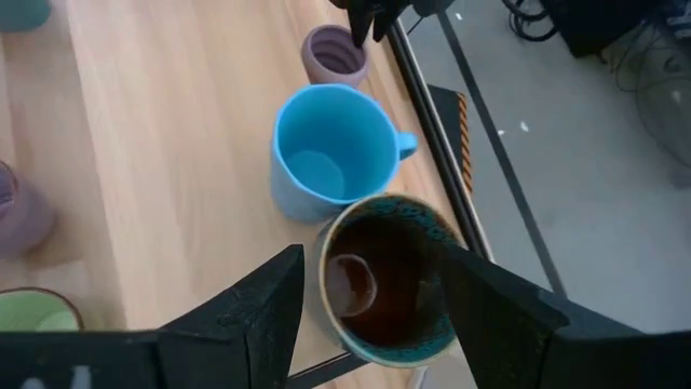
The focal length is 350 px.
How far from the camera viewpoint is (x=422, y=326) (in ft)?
0.755

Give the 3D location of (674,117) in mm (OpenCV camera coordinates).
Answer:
(2187, -533, 2306)

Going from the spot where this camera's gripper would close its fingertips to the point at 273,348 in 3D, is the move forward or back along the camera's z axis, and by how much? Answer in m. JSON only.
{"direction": "back", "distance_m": 0.036}

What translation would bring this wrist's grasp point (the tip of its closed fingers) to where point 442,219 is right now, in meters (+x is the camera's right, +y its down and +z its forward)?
(0.052, -0.005, 0.114)

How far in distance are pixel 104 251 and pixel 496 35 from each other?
221.8 cm

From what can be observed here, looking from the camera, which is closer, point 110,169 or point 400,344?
point 400,344

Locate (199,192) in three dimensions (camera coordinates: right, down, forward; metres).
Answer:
(-0.119, -0.004, 0.290)

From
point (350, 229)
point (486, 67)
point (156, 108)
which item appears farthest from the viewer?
point (486, 67)

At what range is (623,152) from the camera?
2.062m

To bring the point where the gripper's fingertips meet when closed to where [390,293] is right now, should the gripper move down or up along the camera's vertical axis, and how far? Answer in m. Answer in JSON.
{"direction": "down", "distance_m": 0.059}

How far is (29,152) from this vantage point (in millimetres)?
389

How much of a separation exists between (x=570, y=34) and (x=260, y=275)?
8.495 feet

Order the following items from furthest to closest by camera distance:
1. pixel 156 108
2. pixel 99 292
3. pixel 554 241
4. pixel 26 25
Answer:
pixel 554 241 → pixel 26 25 → pixel 99 292 → pixel 156 108

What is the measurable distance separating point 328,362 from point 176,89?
26.6 cm

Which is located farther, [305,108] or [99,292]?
[99,292]

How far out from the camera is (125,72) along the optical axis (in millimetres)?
300

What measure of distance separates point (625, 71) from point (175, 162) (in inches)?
114.47

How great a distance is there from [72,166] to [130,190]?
0.624 ft

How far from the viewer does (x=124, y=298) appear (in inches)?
9.90

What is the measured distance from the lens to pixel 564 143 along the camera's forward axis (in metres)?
1.925

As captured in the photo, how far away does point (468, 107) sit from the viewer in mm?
1778

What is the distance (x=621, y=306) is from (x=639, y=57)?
66.44 inches

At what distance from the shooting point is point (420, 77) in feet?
1.897

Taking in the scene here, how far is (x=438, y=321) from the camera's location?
0.222 metres

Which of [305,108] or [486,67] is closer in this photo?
[305,108]

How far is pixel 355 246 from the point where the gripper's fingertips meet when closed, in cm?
17.4

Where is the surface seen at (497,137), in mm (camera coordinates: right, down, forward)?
(782, -305, 1781)
